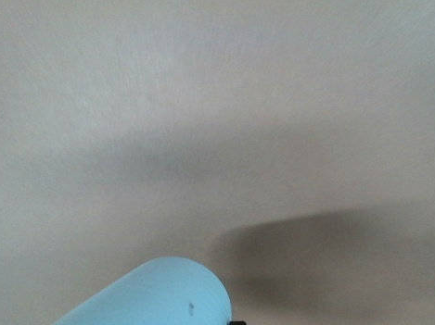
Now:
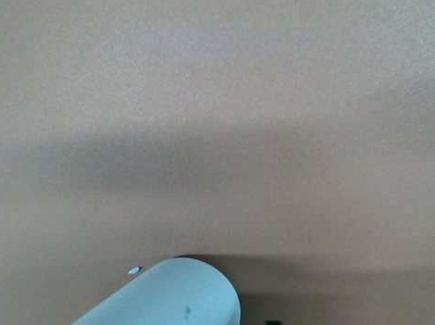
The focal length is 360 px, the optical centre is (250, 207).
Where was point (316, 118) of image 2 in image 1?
[311, 143]
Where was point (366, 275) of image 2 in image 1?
[365, 274]
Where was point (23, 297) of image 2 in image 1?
[73, 304]
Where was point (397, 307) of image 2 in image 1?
[395, 302]
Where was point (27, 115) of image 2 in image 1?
[69, 152]
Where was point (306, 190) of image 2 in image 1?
[307, 203]
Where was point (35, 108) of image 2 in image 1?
[75, 147]
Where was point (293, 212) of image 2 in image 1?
[297, 223]
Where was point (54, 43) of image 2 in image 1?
[88, 93]
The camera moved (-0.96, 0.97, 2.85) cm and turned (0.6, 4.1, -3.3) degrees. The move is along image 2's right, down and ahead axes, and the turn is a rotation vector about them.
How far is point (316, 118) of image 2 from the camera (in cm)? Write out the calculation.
Match in image 1: (311, 143)
Lens distortion: small
With the camera's turn undone = (311, 143) rotated by (-0.6, -4.1, 3.3) degrees = (288, 150)
Disparity in y = 150 - 118 = 32 px
Pixels from centre = 150 - 207 = -57 px
Depth = (focal length · move down - pixels from centre · move ahead) / disparity = (360 · 0.97 - (-57) · 2.85) / 32 = (349.2 - (-162.45)) / 32 = 511.65 / 32 = 16.0 cm
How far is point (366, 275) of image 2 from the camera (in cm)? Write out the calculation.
Match in image 1: (365, 274)
Lens distortion: small
With the camera's turn undone = (365, 274) rotated by (-0.6, -4.1, 3.3) degrees = (333, 282)
Disparity in x = 333 - 366 = -33 px
Pixels from centre = 333 - 250 = 83 px
Depth = (focal length · move right - pixels from centre · move ahead) / disparity = (360 · (-0.96) - 83 · 2.85) / (-33) = (-345.6 - 236.55) / (-33) = -582.15 / (-33) = 17.6 cm
